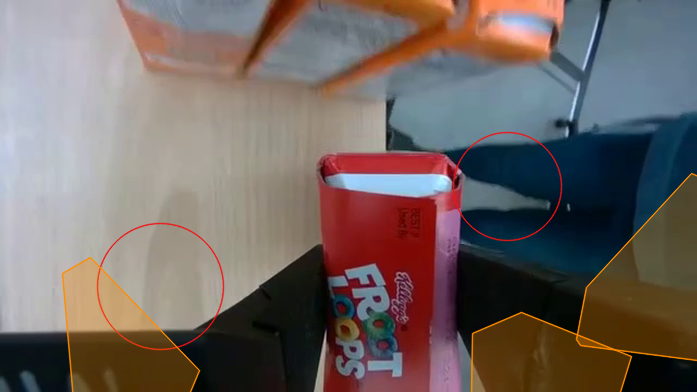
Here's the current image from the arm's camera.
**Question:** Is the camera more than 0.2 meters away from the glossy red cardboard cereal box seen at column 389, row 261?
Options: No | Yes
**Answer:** No

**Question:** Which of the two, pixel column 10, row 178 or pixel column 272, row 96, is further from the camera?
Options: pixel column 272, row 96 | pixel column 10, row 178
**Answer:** pixel column 272, row 96

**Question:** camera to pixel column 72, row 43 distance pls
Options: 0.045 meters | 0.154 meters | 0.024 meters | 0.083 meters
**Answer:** 0.154 meters

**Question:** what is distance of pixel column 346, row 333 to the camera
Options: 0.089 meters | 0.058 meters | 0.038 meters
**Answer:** 0.089 meters

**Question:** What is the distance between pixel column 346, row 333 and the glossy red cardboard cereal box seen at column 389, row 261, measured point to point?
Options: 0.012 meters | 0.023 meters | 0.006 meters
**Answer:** 0.023 meters

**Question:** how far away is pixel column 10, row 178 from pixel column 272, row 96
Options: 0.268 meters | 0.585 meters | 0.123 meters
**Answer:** 0.123 meters

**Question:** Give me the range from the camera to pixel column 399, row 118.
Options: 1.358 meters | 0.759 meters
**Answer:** 1.358 meters

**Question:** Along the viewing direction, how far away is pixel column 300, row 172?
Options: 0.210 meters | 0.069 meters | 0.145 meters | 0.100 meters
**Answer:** 0.210 meters

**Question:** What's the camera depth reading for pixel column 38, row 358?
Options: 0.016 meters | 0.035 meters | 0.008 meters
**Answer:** 0.035 meters

